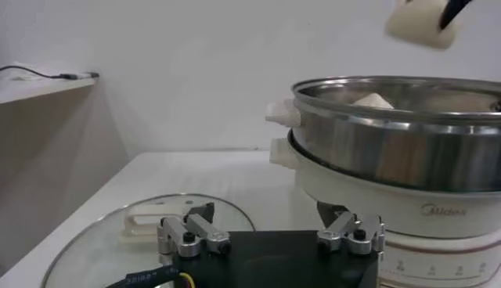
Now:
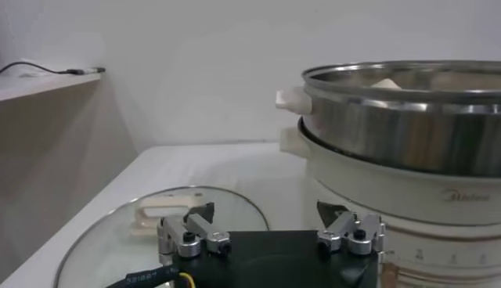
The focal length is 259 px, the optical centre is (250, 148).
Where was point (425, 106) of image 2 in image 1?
[407, 125]
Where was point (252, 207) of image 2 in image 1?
[242, 216]
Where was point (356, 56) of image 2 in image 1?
[345, 68]
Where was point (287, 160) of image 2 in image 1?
[278, 168]
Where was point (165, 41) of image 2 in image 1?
[160, 48]
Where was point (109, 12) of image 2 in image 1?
[105, 19]
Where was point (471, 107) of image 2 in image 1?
[450, 128]
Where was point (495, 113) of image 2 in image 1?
[472, 133]
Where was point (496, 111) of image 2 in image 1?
[472, 132]
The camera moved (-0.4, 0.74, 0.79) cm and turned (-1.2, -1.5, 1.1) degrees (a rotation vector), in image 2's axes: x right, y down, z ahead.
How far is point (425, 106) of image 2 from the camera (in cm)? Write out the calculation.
Match in image 1: (407, 125)
Lens distortion: small
Without the rotation = (407, 125) rotated by (1.2, 1.5, -1.1) degrees = (416, 116)
Shift in y = 116 - 106 = 10 px
Pixels from centre = 116 - 148 = -32 px
Depth = (focal length · move down - pixels from centre · move ahead) / shift = (259 · 0.74 - (-32) · 0.79) / 10 = (191.66 - (-25.28)) / 10 = 216.94 / 10 = 21.7 cm
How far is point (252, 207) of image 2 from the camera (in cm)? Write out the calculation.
Match in image 1: (242, 216)
Lens distortion: small
Without the rotation = (242, 216) rotated by (1.2, 1.5, -1.1) degrees = (250, 210)
Shift in y = 210 - 207 = 3 px, too small to triangulate
Depth ≈ 44.4 cm
